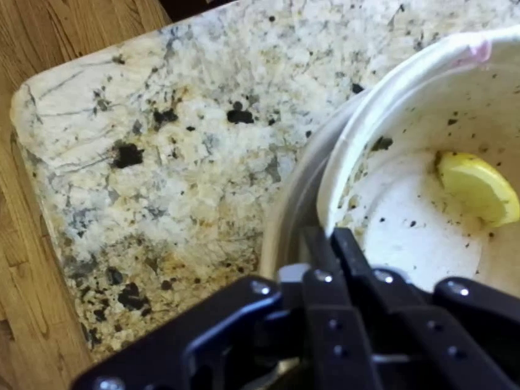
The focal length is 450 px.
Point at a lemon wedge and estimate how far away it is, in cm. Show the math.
Pixel: (487, 183)
Edges: (440, 151), (514, 221)
Size in the image = √((514 − 440)² + (221 − 151)²) = 102 px
Physical size ≈ 5.2 cm
Distance from the camera = focal length × physical size ÷ size in the image = 450 × 5.2 ÷ 102 = 22.9 cm
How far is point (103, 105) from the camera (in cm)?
29.9
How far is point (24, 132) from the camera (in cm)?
30.4
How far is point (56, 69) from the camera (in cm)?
30.1
